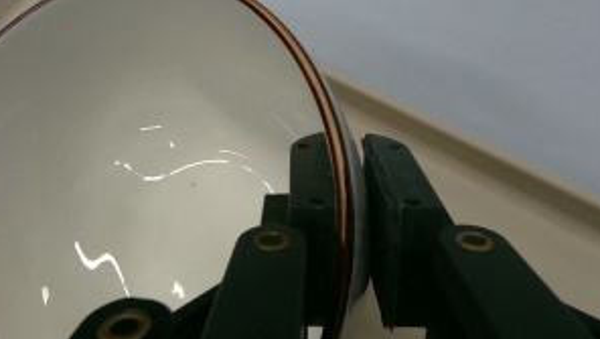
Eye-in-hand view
Is it the bowl located at (82, 206) or point (153, 1) that's closer to the camera?

Point (153, 1).

Estimate the distance between the camera and point (47, 65). Use inches. Round it. Spell it out.

Four inches.

Depth reading at point (92, 220), in inches? Round it. Spell it out.

Five inches.

dist point (481, 212) to the bowl located at (82, 206), in inches? Round it. Spell it out.

Five inches.

